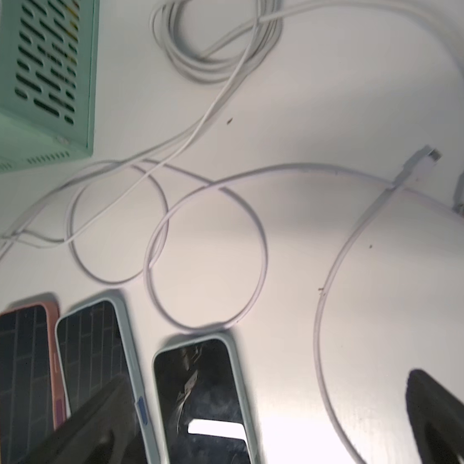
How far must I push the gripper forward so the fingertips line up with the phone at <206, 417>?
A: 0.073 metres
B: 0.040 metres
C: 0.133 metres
A

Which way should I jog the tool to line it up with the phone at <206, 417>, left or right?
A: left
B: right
A

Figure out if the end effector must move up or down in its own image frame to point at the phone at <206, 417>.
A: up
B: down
B

